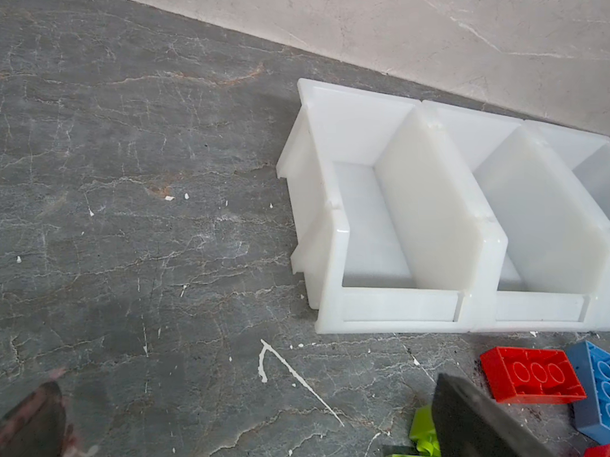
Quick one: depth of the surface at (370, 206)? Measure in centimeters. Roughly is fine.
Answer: roughly 37 centimeters
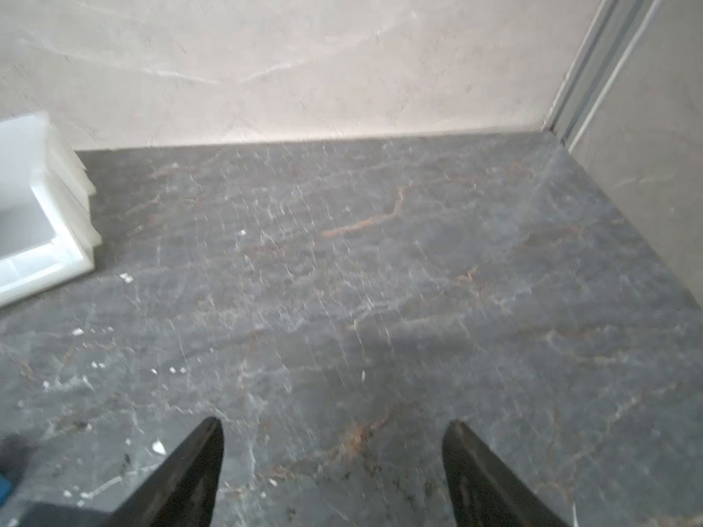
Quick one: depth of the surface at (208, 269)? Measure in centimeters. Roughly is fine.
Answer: roughly 26 centimeters
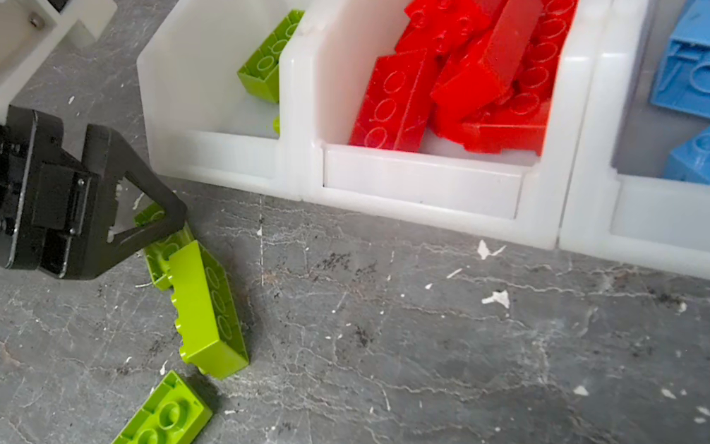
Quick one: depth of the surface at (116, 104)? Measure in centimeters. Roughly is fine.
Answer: roughly 42 centimeters
